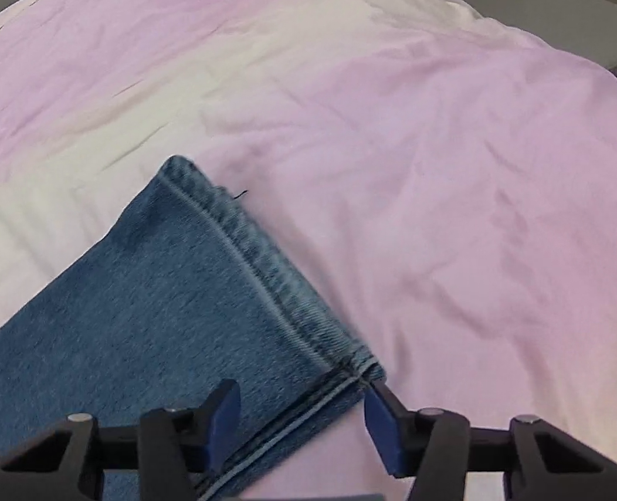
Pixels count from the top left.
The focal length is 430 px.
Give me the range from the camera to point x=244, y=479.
about 0.186 m

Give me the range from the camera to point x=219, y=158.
about 0.323 m

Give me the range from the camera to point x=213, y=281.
about 0.255 m

